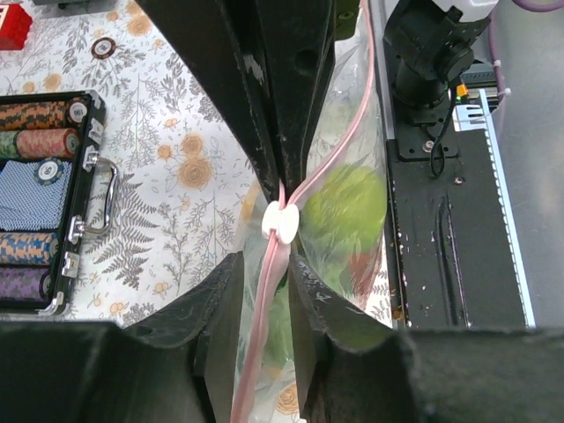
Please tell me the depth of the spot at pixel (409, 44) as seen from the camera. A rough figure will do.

39 cm.

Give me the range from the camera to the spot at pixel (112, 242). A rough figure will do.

48 cm.

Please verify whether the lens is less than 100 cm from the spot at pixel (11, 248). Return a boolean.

True

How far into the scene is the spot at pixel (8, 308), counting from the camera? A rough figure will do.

43 cm.

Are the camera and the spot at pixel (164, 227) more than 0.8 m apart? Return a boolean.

False

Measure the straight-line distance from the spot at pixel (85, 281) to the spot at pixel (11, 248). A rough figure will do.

9 cm.

